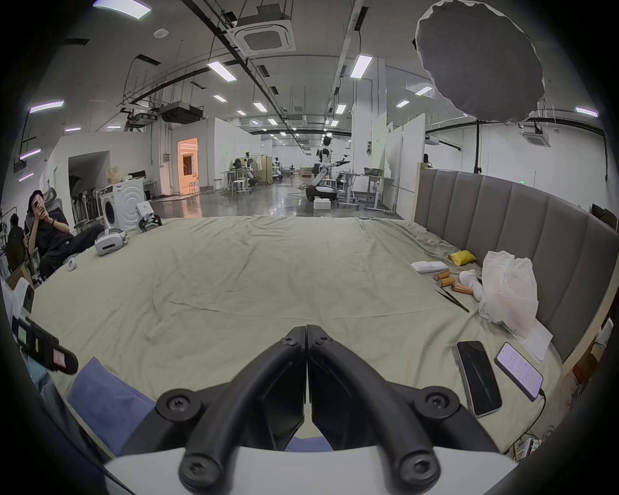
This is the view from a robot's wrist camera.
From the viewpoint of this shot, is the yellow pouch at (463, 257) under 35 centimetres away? no
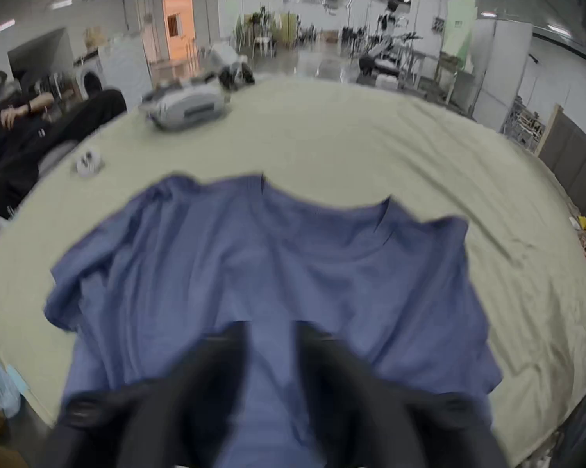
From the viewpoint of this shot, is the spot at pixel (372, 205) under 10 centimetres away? no
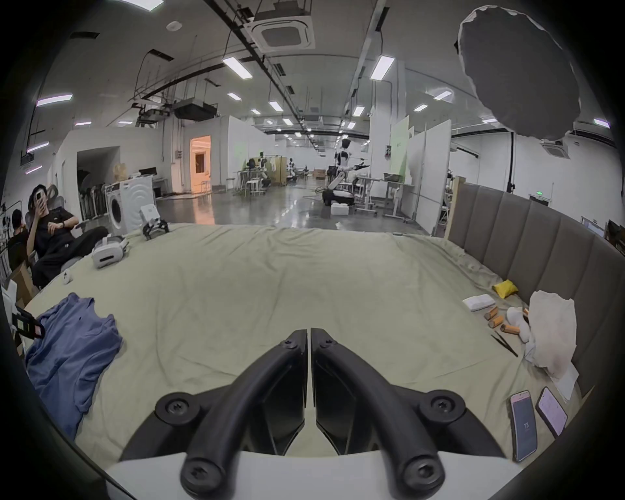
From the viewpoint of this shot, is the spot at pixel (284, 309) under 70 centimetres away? yes
